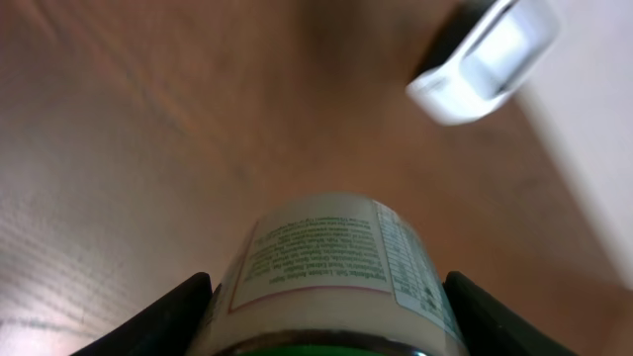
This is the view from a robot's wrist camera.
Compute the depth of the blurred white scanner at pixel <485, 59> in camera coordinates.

~31.6 centimetres

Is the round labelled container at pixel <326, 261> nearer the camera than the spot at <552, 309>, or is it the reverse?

the round labelled container at pixel <326, 261>

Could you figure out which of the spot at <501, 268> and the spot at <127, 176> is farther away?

the spot at <501, 268>

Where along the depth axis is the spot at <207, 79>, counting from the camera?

~27.6 centimetres

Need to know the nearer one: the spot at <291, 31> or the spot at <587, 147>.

the spot at <291, 31>

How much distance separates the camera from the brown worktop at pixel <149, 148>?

~26.6 centimetres

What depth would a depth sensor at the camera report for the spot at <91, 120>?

~24.6 centimetres

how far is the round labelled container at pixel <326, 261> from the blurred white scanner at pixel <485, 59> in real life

~32.5 centimetres

